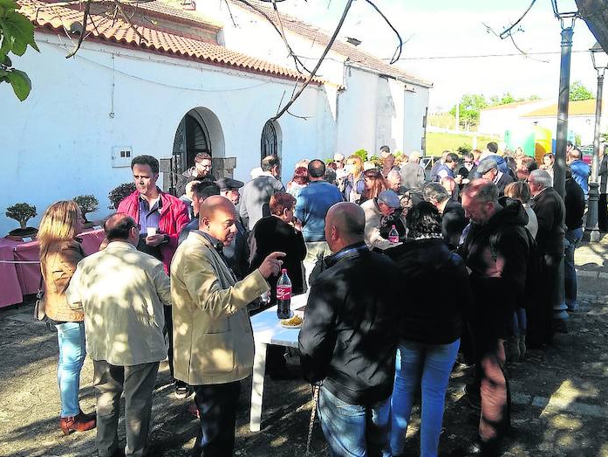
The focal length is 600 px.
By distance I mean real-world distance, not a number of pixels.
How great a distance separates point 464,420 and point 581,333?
2.80 m

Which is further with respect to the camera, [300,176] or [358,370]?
[300,176]

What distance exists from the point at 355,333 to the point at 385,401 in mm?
527

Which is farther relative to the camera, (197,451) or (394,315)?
(197,451)

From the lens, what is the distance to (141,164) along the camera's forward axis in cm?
517

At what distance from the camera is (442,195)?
221 inches

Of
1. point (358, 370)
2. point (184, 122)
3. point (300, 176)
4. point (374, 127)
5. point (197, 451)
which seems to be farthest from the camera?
point (374, 127)

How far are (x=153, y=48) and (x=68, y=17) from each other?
1473mm

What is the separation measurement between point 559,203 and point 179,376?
463 cm

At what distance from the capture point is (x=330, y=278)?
288cm

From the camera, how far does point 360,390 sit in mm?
2961

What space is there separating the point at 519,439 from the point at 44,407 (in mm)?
3738

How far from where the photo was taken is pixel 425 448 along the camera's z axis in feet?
12.4

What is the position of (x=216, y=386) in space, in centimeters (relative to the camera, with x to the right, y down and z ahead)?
(-48, 88, 334)

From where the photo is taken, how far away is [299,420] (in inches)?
183

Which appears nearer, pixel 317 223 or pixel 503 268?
pixel 503 268

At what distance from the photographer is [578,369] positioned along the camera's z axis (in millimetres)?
5647

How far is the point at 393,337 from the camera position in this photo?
3.05 meters

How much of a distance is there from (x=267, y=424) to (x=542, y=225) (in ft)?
11.9

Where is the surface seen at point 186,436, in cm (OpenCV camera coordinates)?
(-86, 152, 442)

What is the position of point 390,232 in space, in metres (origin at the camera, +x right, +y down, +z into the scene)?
(0.79, 0.04, 5.44)

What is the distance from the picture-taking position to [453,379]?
5491mm

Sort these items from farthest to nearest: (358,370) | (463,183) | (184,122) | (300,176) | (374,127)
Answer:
1. (374,127)
2. (184,122)
3. (463,183)
4. (300,176)
5. (358,370)
